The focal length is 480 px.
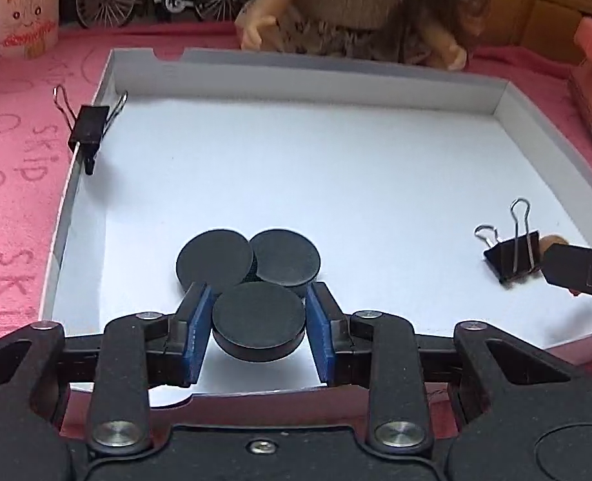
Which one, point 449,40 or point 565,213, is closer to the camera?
point 565,213

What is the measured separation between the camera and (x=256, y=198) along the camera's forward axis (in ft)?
0.831

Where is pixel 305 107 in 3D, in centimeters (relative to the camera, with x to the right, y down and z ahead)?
(0.7, -9.2, 32.6)

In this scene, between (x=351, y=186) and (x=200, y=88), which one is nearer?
(x=351, y=186)

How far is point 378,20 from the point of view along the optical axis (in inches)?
14.08

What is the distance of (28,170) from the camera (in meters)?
0.239

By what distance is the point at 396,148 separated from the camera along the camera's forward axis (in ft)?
1.019

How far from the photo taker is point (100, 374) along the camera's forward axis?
7.7 cm

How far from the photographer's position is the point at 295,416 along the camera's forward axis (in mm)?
161

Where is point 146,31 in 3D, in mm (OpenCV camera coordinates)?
(-129, -180, 374)

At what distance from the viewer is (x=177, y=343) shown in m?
0.105

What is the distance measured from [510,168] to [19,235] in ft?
1.032

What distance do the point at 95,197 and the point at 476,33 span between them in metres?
0.383

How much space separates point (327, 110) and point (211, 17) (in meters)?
0.165

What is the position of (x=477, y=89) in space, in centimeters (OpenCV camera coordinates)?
(14.6, -11.6, 35.0)

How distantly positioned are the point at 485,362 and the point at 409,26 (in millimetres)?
342

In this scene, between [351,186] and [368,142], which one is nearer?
[351,186]

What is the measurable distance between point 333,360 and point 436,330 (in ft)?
0.398

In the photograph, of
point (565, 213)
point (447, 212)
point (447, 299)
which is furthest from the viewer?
point (565, 213)

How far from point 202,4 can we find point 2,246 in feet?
0.975

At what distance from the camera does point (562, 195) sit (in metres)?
0.301

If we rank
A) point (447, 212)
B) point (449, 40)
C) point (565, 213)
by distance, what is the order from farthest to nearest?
point (449, 40)
point (565, 213)
point (447, 212)

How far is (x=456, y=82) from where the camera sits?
13.51 inches
